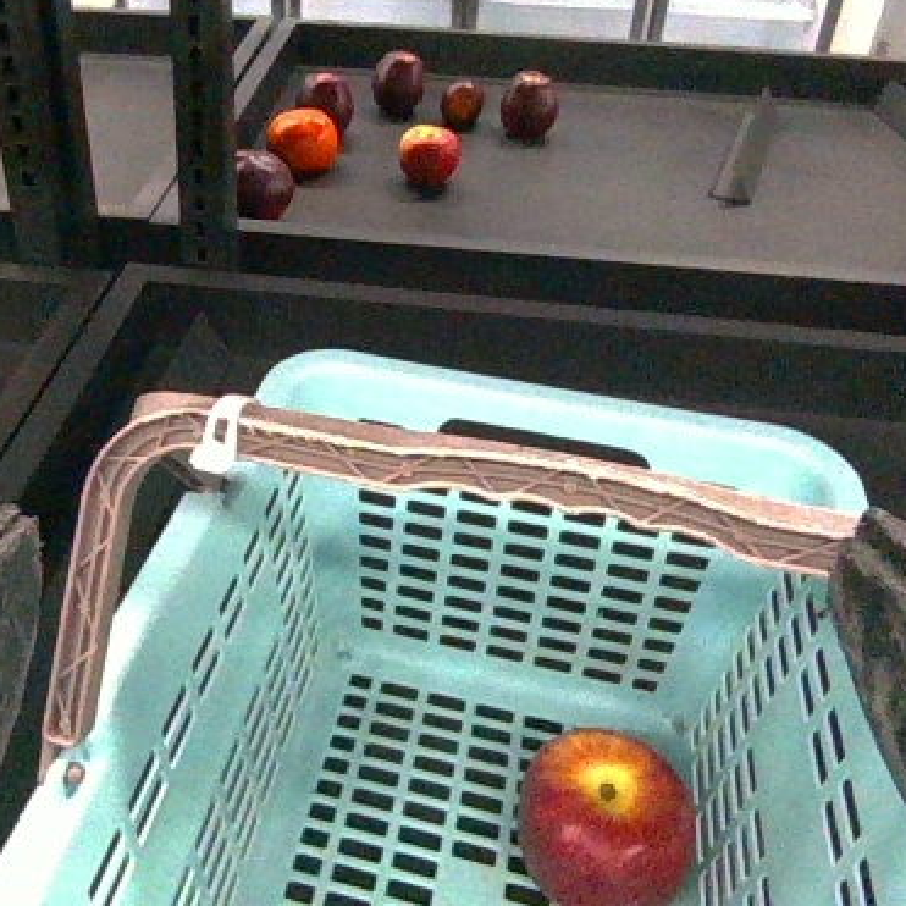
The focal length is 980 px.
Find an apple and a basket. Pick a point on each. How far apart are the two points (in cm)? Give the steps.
Apple: pixel (606, 819), depth ≈ 43.8 cm
Basket: pixel (347, 655), depth ≈ 56.9 cm
Offset in the image plane ≈ 12.1 cm
Depth offset = 56.9 − 43.8 = 13.1 cm
Distance = √(offset in the image plane² + depth offset²) = √(12.1² + 13.1²) = 17.8 cm
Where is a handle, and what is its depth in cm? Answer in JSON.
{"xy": [206, 435], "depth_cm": 29.0}
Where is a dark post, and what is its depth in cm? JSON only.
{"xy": [211, 221], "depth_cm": 83.2}
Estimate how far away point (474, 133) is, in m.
1.425
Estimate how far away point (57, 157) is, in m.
0.825
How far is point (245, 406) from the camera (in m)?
0.296
